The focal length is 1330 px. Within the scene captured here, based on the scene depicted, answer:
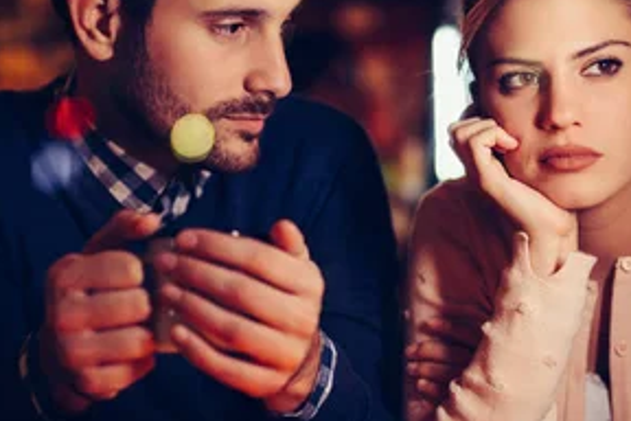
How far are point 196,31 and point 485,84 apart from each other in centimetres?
30

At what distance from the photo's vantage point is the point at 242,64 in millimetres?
1346

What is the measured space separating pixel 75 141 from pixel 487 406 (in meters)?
0.56

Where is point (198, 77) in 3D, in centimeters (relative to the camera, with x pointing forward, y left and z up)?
(136, 12, 14)

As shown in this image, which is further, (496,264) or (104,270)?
(496,264)

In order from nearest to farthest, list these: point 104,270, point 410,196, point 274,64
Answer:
1. point 104,270
2. point 274,64
3. point 410,196

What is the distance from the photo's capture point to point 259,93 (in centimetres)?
136

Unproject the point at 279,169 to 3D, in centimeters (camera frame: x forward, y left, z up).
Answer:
(150, 4, 5)

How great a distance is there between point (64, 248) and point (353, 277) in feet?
1.04

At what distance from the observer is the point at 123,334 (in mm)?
1139

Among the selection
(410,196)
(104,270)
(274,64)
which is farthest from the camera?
(410,196)

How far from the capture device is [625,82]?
1.31 meters

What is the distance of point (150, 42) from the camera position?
55.1 inches

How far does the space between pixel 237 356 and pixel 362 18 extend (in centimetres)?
386

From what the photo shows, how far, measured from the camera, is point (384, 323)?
1499 mm

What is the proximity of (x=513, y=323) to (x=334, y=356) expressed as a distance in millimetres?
178

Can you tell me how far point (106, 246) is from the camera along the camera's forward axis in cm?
117

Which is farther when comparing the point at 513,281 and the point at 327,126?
the point at 327,126

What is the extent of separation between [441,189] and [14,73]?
11.2ft

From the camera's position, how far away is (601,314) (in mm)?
1371

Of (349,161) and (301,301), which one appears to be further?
(349,161)

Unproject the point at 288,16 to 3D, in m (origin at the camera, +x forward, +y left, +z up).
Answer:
(1.37, 0.03, 0.20)

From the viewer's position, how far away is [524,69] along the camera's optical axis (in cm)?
131
